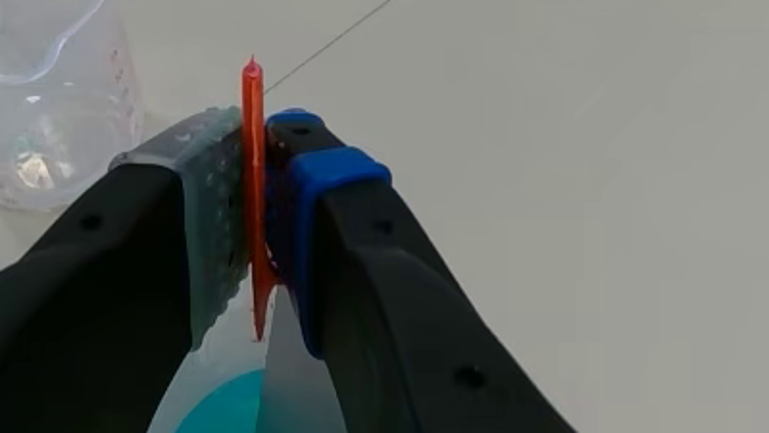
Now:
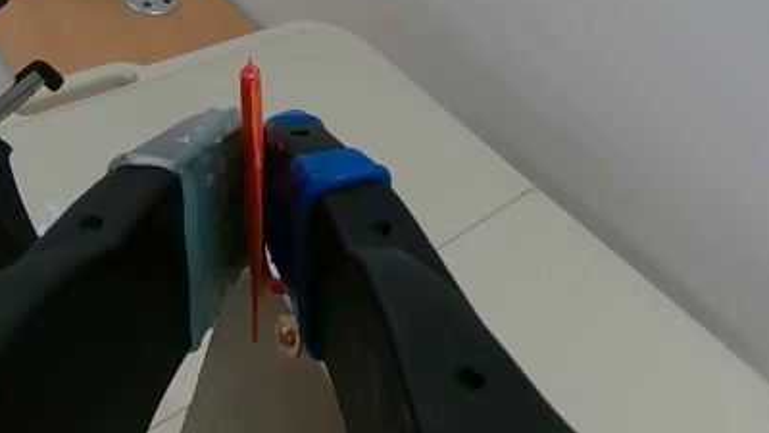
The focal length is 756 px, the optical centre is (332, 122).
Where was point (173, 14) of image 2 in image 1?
out of view
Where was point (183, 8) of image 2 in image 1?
out of view
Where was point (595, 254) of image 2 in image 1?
out of view
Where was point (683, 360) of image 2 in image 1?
out of view
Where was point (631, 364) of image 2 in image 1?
out of view
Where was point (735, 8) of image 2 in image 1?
out of view
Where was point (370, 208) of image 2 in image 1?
on the gripper
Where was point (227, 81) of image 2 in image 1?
out of view
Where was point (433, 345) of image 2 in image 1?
on the gripper
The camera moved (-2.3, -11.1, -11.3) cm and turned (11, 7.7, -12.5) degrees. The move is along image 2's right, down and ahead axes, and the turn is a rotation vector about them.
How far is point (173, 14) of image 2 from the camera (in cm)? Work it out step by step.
Match in image 1: out of view, so can't triangulate
Depth ≈ 106.0 cm
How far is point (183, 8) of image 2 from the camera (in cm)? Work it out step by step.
Match in image 1: out of view, so can't triangulate
Depth ≈ 107.6 cm
